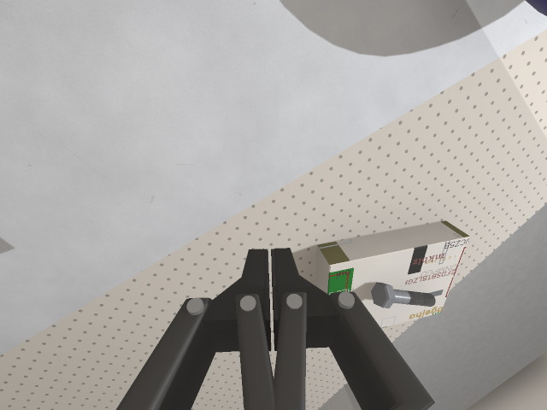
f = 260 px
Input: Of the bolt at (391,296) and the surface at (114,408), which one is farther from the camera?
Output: The surface at (114,408)
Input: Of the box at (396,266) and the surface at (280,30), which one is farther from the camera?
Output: The box at (396,266)
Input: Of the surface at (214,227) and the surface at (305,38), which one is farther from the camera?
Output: The surface at (214,227)
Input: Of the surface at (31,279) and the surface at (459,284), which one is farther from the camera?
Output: The surface at (459,284)
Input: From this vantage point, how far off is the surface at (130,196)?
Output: Approximately 0.174m
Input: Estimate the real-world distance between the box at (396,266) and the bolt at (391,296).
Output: Approximately 0.027m
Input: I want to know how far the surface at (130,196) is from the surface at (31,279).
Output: Approximately 0.097m
